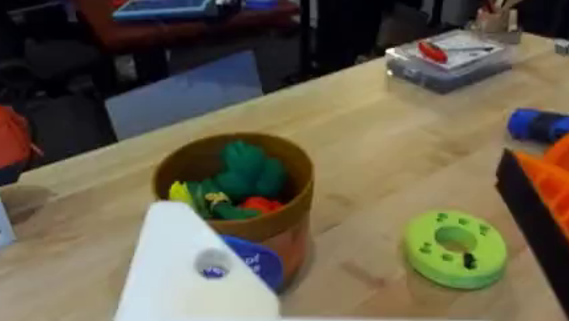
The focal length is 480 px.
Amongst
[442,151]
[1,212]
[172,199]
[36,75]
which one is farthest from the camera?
[36,75]

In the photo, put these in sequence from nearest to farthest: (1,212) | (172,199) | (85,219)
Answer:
(172,199) → (1,212) → (85,219)

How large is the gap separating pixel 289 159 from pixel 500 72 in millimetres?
552

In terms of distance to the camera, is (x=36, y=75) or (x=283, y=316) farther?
(x=36, y=75)

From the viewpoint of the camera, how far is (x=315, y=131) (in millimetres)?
675

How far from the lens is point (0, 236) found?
47.9cm

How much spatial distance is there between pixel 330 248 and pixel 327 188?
0.338 ft

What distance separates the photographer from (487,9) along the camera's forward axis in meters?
0.95

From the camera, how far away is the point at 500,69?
2.734ft

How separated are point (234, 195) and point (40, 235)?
8.75 inches

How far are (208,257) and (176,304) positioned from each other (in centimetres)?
1.7

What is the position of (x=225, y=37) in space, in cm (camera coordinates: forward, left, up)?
(163.1, 20.1, 41.6)

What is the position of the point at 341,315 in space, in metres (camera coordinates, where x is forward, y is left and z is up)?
(0.400, -0.046, -0.126)

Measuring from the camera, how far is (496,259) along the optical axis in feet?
1.39

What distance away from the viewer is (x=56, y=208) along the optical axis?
0.54 m

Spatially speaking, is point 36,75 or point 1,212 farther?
point 36,75

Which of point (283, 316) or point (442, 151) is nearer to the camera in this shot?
point (283, 316)

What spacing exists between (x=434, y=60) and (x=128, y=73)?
2204 millimetres

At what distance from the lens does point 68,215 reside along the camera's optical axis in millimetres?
524

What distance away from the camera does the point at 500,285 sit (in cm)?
42.4

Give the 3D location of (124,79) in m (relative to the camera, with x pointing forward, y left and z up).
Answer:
(2.623, 0.878, 0.444)

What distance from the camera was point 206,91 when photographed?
1.74 metres

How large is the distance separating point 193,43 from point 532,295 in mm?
1375
